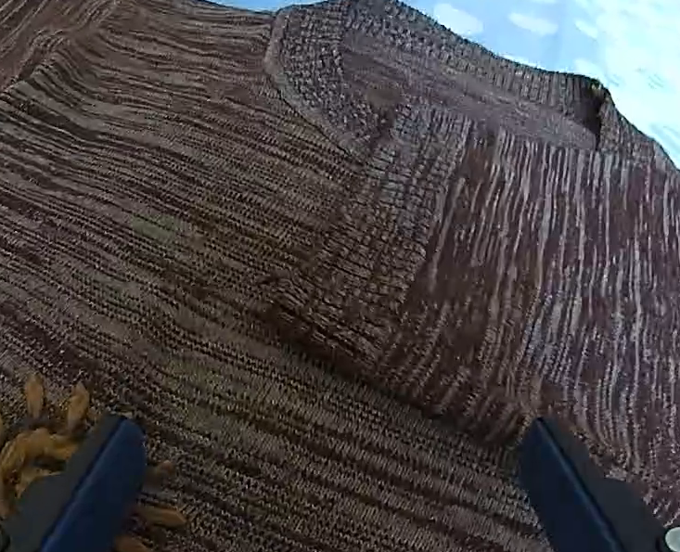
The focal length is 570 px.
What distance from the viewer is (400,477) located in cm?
12.1

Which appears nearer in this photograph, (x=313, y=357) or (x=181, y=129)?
(x=313, y=357)

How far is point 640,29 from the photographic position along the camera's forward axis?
389 mm

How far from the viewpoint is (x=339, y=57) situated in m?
0.229

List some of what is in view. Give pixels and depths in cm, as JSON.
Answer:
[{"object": "brown sweater", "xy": [228, 279], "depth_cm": 14.9}]

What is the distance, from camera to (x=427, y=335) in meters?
0.145

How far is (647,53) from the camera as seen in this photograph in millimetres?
349

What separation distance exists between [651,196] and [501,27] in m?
0.157

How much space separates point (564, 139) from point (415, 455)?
0.152 meters

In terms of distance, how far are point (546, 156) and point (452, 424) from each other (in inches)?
4.78

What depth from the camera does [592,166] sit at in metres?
0.207

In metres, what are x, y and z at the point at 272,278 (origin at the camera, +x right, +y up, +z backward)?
(-0.018, -0.001, -0.152)

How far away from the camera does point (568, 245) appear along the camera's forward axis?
0.585 ft

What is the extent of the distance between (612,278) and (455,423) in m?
0.082

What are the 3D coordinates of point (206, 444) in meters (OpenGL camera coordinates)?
(-0.029, -0.037, -0.118)

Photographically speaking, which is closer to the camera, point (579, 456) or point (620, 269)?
point (579, 456)

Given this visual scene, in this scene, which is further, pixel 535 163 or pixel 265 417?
pixel 535 163

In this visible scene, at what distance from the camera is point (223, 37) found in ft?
0.775
